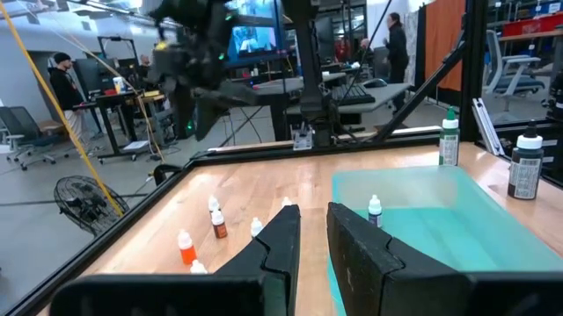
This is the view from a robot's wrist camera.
Pointing the fingers straight at the orange bottle at x=185, y=240 calls for a shift of 145 millimeters left and 177 millimeters down.
Looking down the gripper's axis, the fingertips are behind the orange bottle at x=185, y=240 by 229 millimeters.
